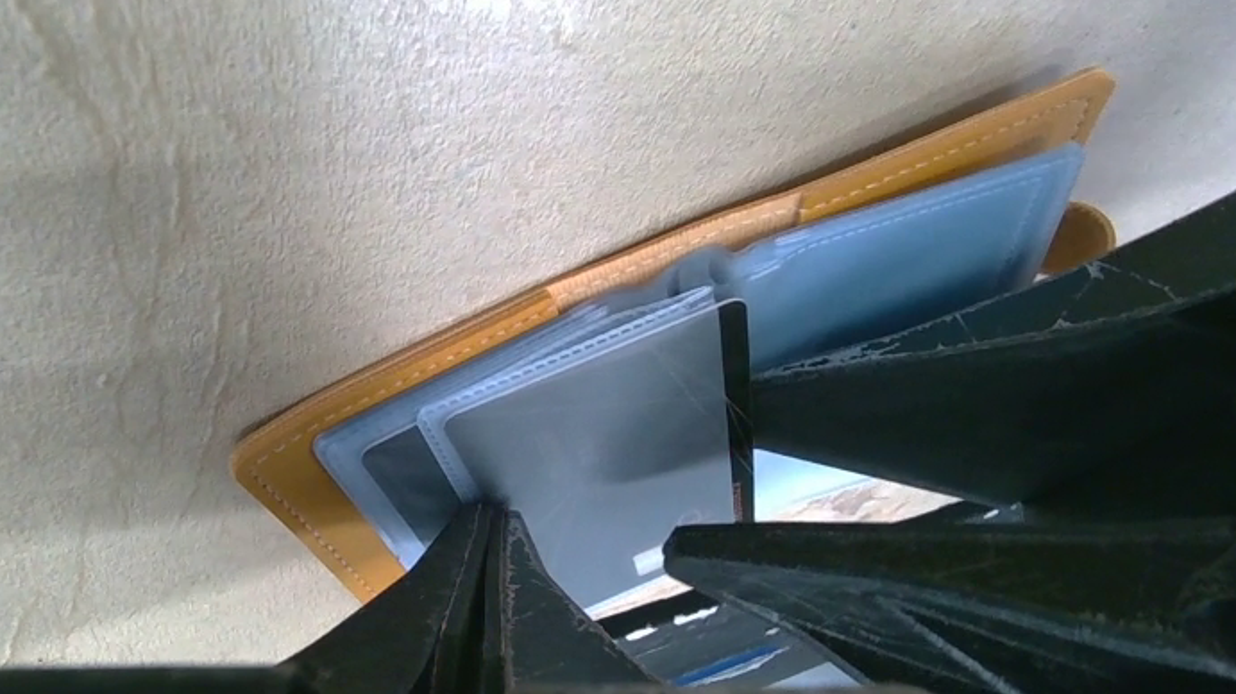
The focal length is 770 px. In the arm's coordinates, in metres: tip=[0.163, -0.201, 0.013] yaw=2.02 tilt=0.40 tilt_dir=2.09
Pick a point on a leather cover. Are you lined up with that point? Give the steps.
Leather cover: at (1047, 118)
Going straight down, the gripper lands at: (469, 476)
Error right in the image ~ 0.106 m
Error up in the image ~ 0.062 m
Image right, in the arm's axes = (cos(yaw), sin(yaw)) = (cos(2.02), sin(2.02)) = (-0.434, 0.901)
Image up, in the arm's axes = (-sin(yaw), cos(yaw)) = (-0.901, -0.434)
Move = error right * image right + error up * image up = 0.106 * (-0.434, 0.901) + 0.062 * (-0.901, -0.434) = (-0.102, 0.069) m
New position = tip + move = (0.163, -0.201) + (-0.102, 0.069) = (0.061, -0.132) m
Distance to move = sqrt((-0.102)**2 + 0.069**2) = 0.123 m
Lined up (within 0.02 m)? 0.123 >= 0.02, so no
